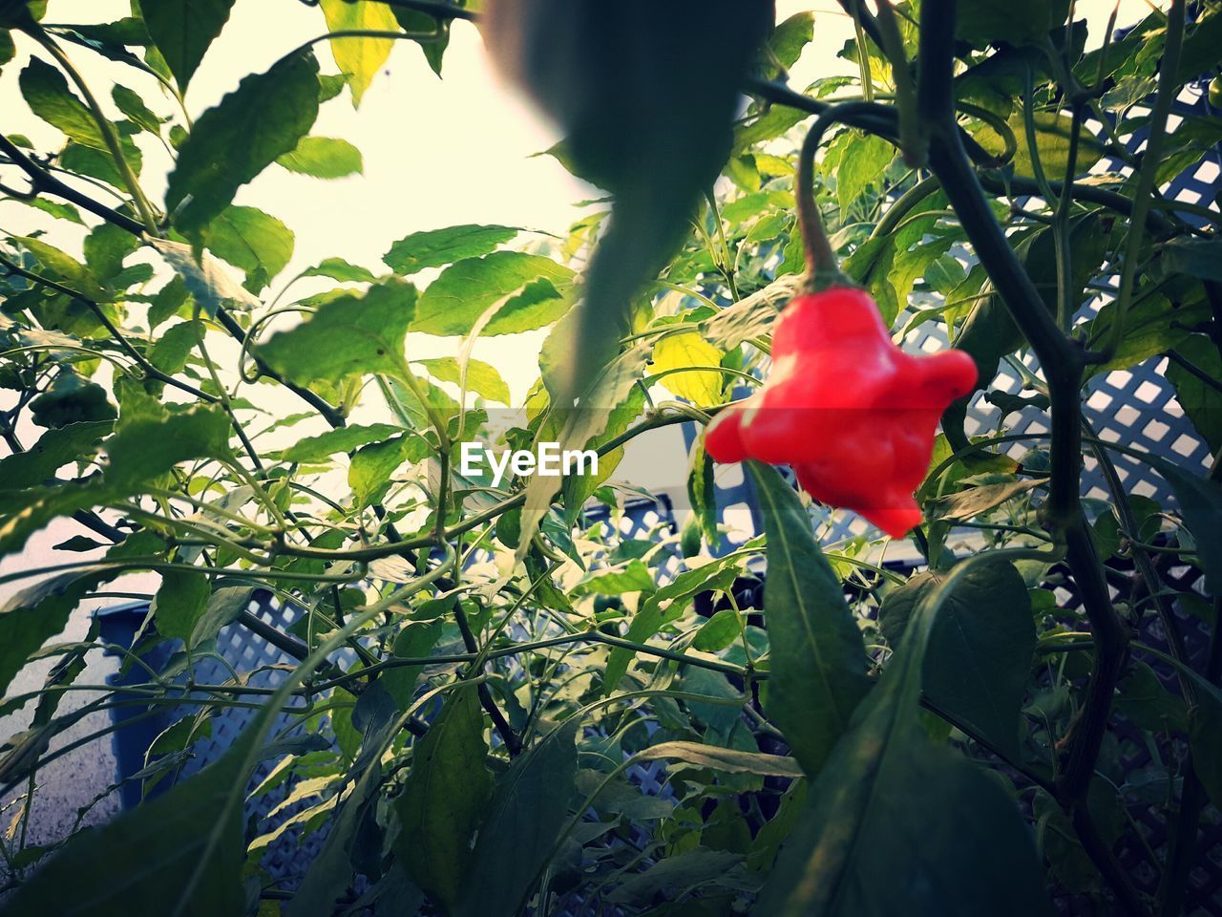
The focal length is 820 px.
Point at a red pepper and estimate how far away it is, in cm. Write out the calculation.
Location: (847, 409)
Edge pixels: (773, 365), (928, 458)
Size in the image = √((928 - 773)² + (458 - 365)²) = 181 px
Real size ≈ 4.1 cm
Depth = focal length · real size / size in the image = 820 · 4.1 / 181 = 18.6 cm
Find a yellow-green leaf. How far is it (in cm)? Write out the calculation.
Location: (684, 359)
Edge pixels: (663, 337), (719, 404)
Size in the image = √((719 - 663)² + (404 - 337)²) = 87 px
Real size ≈ 3.5 cm
Depth = focal length · real size / size in the image = 820 · 3.5 / 87 = 33.0 cm
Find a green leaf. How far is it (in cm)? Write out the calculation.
Location: (806, 629)
Edge pixels: (773, 468), (817, 772)
Size in the image = √((817 - 773)² + (772 - 468)²) = 307 px
Real size ≈ 7.6 cm
Depth = focal length · real size / size in the image = 820 · 7.6 / 307 = 20.3 cm
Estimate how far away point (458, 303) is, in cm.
31.0
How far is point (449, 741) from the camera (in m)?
0.300
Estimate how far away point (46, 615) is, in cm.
27.7
